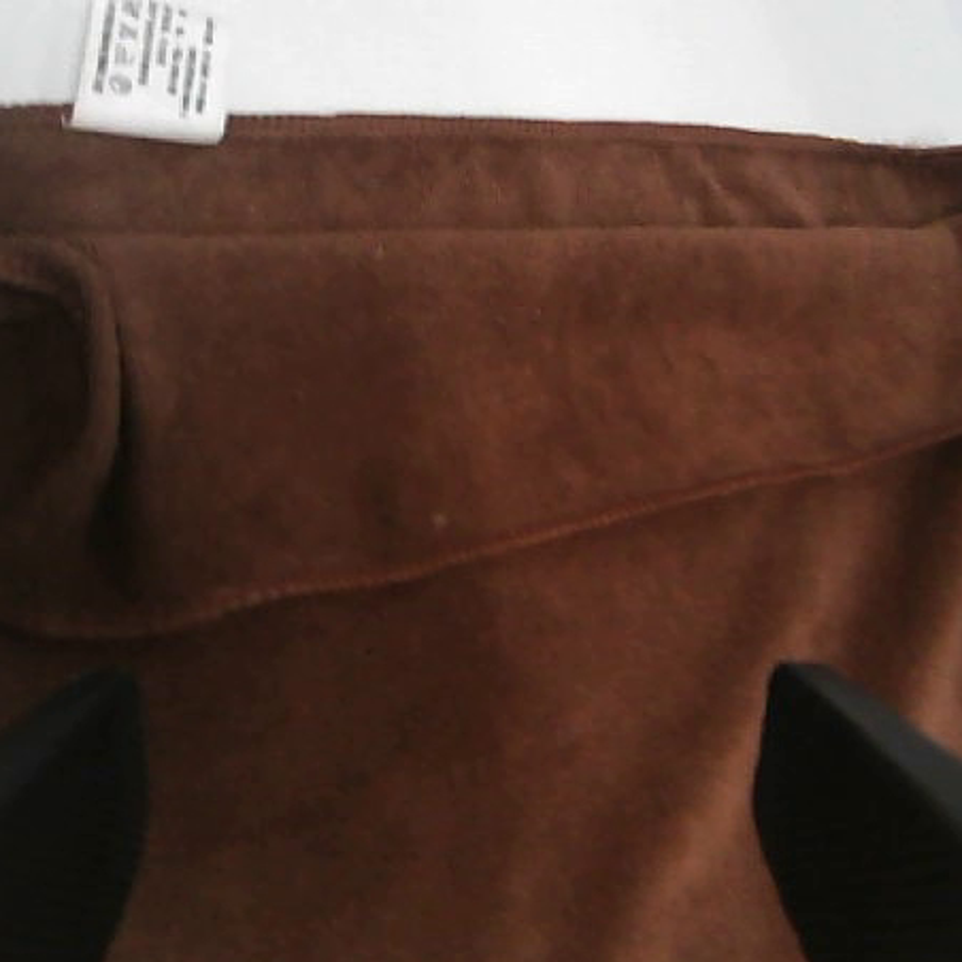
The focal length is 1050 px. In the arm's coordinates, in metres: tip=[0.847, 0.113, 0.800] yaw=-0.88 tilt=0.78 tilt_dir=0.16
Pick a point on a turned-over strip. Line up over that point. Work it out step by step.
Turned-over strip: at (499, 426)
Going straight down, the gripper lands at: (244, 751)
Error right in the image ≈ 0.048 m
Error up in the image ≈ 0.066 m
Image right, in the arm's axes = (cos(yaw), sin(yaw)) = (cos(-0.88), sin(-0.88)) = (0.637, -0.771)
Image up, in the arm's axes = (-sin(yaw), cos(yaw)) = (0.771, 0.637)
Move = error right * image right + error up * image up = 0.048 * (0.637, -0.771) + 0.066 * (0.771, 0.637) = (0.081, 0.005) m
Target = tip + move = (0.847, 0.113) + (0.081, 0.005) = (0.928, 0.118) m
Length of the move = sqrt(0.081^2 + 0.005^2) = 0.081 m
Lined up already (within 0.02 m)? 0.081 >= 0.02, so no
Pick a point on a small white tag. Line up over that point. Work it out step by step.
Small white tag: at (147, 64)
Going straight down, the gripper lands at: (244, 751)
Error right in the image ≈ -0.032 m
Error up in the image ≈ 0.117 m
Image right, in the arm's axes = (cos(yaw), sin(yaw)) = (cos(-0.88), sin(-0.88)) = (0.637, -0.771)
Image up, in the arm's axes = (-sin(yaw), cos(yaw)) = (0.771, 0.637)
Move = error right * image right + error up * image up = -0.032 * (0.637, -0.771) + 0.117 * (0.771, 0.637) = (0.070, 0.099) m
Target = tip + move = (0.847, 0.113) + (0.070, 0.099) = (0.917, 0.212) m
Length of the move = sqrt(0.070^2 + 0.099^2) = 0.121 m
Lined up already (within 0.02 m)? 0.121 >= 0.02, so no
